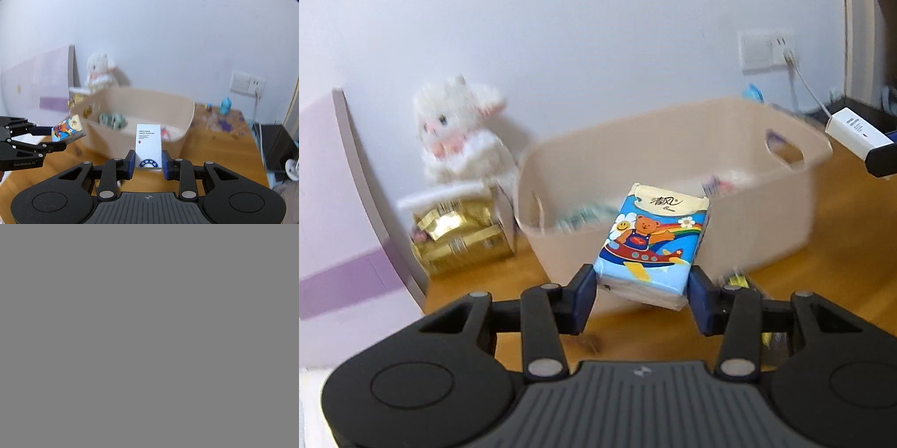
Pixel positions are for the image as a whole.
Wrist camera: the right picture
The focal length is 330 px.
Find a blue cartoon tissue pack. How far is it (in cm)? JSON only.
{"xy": [653, 245], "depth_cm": 15.6}
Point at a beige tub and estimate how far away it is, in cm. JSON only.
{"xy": [751, 224], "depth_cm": 26.8}
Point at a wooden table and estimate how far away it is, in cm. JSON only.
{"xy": [883, 250], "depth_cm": 30.0}
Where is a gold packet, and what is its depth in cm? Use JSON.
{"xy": [460, 242], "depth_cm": 36.5}
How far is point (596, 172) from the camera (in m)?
0.421
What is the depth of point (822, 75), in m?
0.763
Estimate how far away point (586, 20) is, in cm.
51.2
